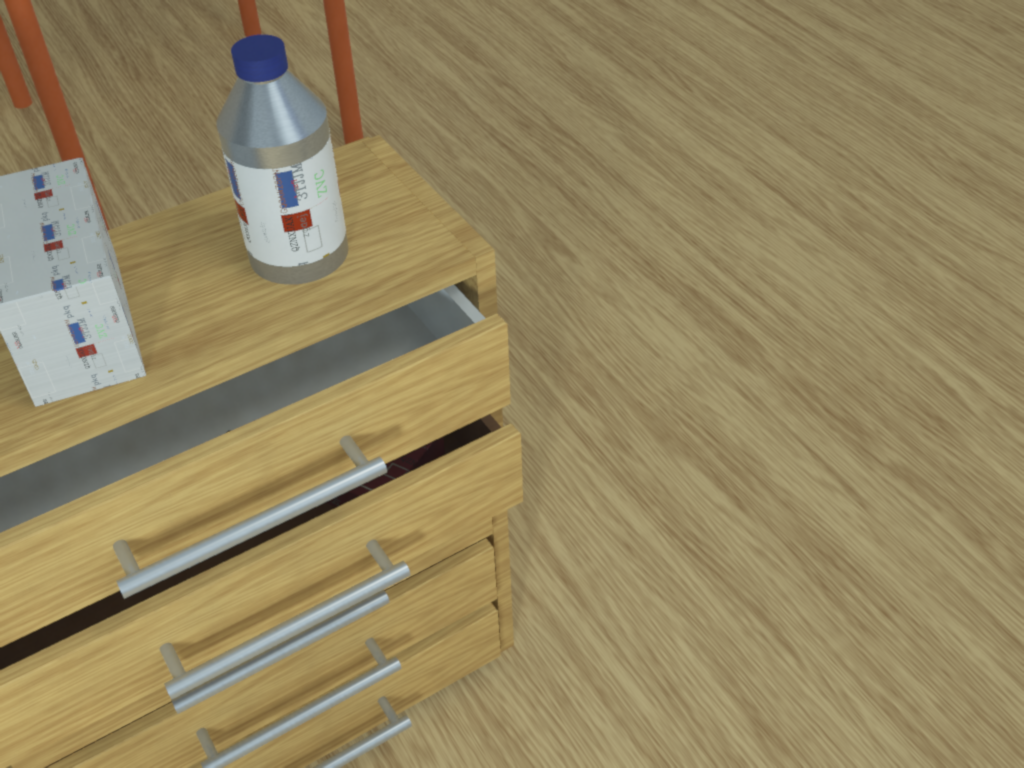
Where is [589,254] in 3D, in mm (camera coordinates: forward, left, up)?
(1494, -100, 166)

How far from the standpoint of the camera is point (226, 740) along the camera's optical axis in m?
0.907

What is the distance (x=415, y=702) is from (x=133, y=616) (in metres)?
0.394

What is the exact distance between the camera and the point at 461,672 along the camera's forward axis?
3.428 feet

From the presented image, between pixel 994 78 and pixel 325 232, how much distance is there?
1.390m

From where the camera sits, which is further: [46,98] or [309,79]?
[309,79]

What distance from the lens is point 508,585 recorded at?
1.021 m

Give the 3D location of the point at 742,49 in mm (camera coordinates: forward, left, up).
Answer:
(1841, -365, 529)

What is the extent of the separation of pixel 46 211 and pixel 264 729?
42.2 centimetres

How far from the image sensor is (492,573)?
0.972 metres

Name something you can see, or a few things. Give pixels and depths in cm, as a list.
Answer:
- box [62, 286]: 62.2 cm

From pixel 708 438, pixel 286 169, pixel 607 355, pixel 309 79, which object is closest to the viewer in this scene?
pixel 286 169

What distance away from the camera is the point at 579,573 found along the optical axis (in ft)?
3.764

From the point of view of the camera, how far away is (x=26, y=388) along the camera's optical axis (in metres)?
0.678

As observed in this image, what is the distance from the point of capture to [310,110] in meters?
0.674

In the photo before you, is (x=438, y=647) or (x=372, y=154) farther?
(x=438, y=647)

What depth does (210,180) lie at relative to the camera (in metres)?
1.632

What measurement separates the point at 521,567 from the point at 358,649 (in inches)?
10.29
